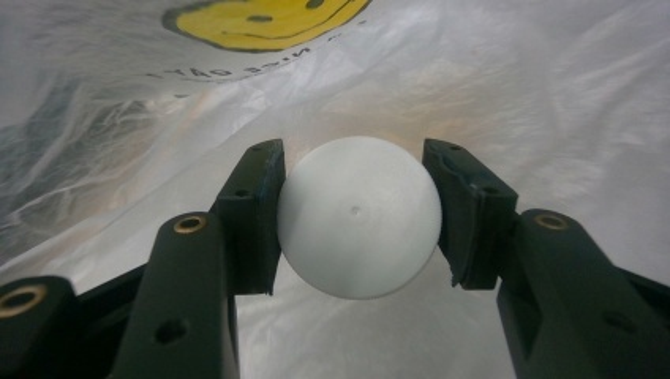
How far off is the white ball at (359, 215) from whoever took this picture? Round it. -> It's roughly 0.09 meters from the lens.
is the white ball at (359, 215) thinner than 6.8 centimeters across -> yes
